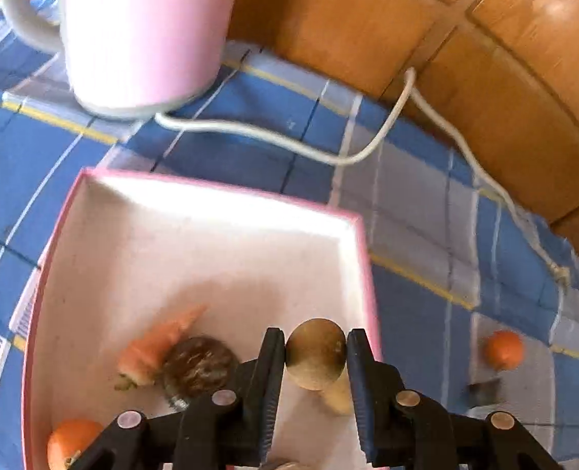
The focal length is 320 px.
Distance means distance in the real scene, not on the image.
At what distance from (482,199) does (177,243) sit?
0.33 metres

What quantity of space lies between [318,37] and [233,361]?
1.103 feet

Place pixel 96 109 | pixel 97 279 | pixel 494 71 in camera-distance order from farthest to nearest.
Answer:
pixel 494 71
pixel 96 109
pixel 97 279

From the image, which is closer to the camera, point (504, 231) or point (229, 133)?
point (229, 133)

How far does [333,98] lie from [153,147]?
0.19m

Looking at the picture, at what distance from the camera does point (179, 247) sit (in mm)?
180

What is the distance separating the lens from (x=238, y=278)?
18.3 centimetres

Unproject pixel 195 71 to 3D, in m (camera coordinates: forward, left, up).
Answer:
(0.215, 0.075, 0.128)

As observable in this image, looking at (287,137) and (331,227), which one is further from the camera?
(287,137)

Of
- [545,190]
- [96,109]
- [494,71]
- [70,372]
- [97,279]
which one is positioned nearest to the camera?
[70,372]

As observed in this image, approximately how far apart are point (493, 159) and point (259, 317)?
38.1cm

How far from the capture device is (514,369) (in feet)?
0.78

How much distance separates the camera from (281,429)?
0.15 meters

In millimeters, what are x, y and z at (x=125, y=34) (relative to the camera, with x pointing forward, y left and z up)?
(157, 111, 134)

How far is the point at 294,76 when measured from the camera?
30.3 cm

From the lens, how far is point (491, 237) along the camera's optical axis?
0.30m

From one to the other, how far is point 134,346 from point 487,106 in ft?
1.37

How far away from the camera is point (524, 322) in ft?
0.89

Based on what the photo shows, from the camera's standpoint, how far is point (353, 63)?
32.3cm

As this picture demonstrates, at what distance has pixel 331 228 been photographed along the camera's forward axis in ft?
0.67

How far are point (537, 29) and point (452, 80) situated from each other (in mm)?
129

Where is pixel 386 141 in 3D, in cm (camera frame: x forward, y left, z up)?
(31.1, -10.0, 10.0)
